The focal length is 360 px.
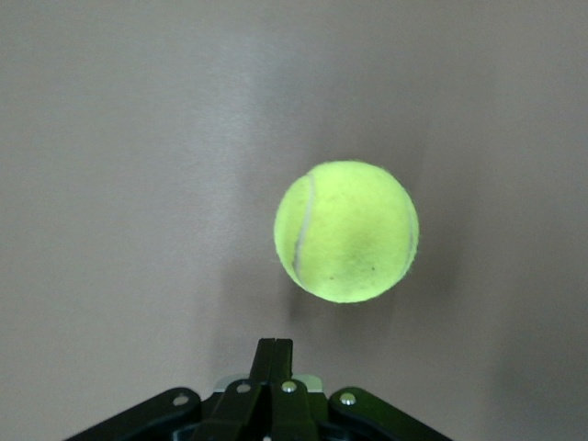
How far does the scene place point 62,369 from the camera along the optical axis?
20.0 cm

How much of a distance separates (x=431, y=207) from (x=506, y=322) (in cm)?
7.9

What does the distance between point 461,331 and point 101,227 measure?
207mm

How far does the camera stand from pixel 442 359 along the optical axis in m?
0.199

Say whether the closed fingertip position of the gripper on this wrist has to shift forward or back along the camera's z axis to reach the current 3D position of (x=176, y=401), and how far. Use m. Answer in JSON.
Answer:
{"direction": "back", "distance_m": 0.056}

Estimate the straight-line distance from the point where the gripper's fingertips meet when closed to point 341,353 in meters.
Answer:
0.051

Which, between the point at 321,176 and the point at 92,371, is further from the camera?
the point at 92,371

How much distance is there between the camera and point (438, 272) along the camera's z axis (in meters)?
0.195

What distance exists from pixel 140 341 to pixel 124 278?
0.120 ft

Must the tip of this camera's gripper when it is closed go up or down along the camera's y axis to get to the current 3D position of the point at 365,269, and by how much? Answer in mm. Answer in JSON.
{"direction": "up", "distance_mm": 44}

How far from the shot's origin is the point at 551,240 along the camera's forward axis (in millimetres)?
192

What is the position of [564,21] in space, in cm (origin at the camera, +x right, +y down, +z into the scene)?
(13.7, -10.4, 18.1)

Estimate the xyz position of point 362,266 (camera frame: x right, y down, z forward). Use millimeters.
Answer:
(27, 17, 147)

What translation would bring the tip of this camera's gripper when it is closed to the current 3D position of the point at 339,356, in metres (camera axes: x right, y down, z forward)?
(0.034, 0.012, 0.035)

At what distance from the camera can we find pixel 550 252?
193 mm

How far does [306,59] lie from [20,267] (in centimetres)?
19.2

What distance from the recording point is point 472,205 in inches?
7.51

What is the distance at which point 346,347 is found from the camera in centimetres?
19.9

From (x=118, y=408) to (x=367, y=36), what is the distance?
0.246 m

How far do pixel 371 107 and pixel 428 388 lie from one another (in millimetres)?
159

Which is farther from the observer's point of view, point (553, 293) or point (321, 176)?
point (553, 293)

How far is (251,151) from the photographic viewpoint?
0.617 ft

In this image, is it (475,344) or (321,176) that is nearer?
(321,176)

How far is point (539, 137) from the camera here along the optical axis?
0.187 meters

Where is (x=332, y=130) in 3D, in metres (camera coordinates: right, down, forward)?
(0.019, -0.049, 0.187)
